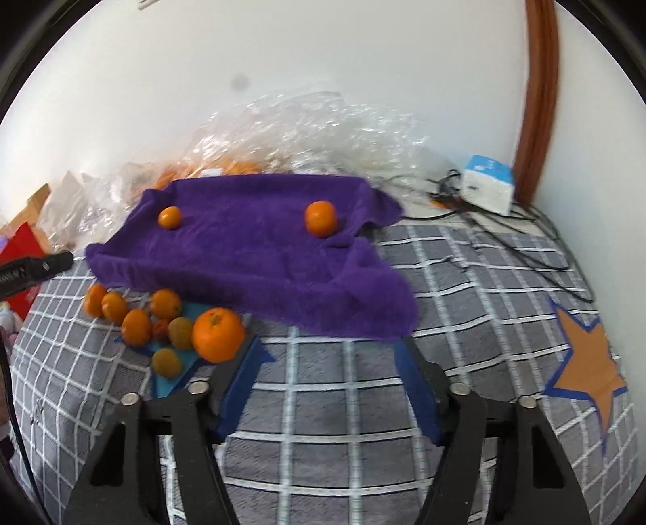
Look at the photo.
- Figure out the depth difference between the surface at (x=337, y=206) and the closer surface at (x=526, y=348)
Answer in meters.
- 0.152 metres.
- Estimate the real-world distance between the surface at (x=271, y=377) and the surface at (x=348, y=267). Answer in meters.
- 0.102 metres.
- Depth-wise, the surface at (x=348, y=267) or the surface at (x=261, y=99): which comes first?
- The surface at (x=348, y=267).
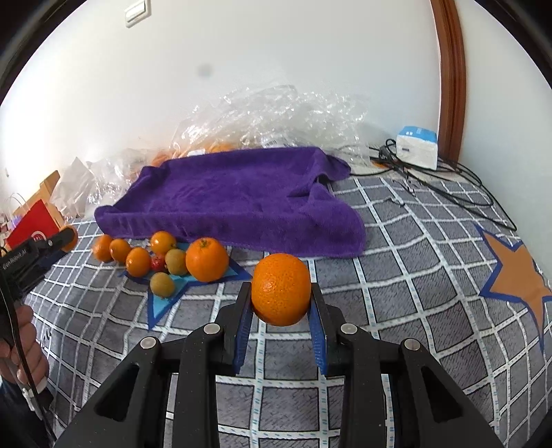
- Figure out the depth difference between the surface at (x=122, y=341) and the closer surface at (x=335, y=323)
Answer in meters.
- 0.059 metres.
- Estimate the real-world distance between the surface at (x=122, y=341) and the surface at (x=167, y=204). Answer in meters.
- 0.233 metres.
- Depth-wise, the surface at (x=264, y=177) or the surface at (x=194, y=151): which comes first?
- The surface at (x=264, y=177).
